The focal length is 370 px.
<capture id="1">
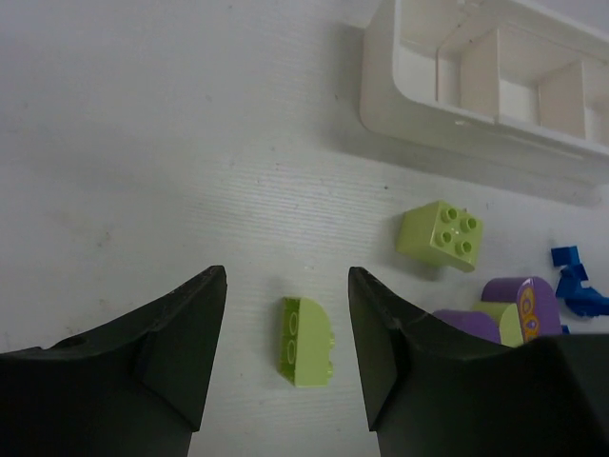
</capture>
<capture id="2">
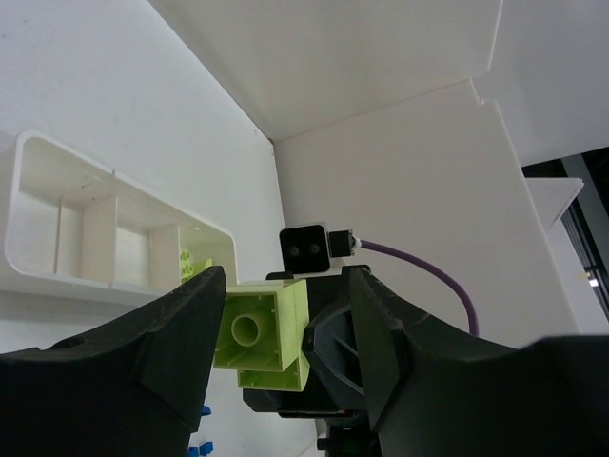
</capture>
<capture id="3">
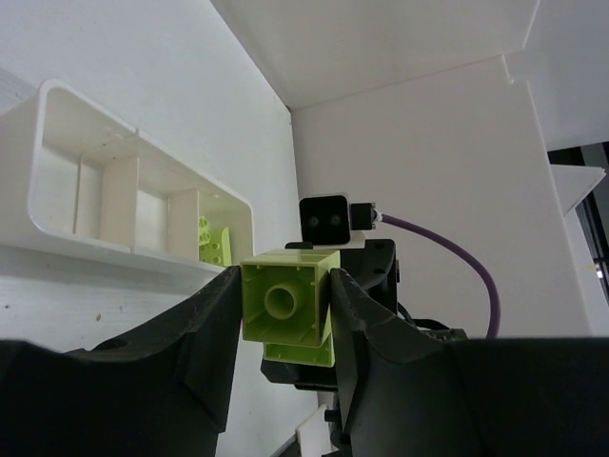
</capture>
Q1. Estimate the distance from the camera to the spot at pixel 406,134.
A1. roughly 0.864 m

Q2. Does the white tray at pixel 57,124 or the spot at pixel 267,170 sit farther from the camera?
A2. the spot at pixel 267,170

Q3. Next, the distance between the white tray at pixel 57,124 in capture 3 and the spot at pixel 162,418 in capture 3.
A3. roughly 0.267 m

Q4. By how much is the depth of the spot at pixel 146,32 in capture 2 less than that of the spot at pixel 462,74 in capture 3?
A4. 0.335 m

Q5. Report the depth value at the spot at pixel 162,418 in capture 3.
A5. roughly 0.062 m

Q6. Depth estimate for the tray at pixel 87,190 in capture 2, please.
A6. roughly 0.307 m

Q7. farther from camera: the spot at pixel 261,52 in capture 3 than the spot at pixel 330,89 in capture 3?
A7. no

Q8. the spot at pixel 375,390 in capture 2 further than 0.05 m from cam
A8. yes

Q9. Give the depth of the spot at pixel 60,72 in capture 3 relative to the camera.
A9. roughly 0.297 m

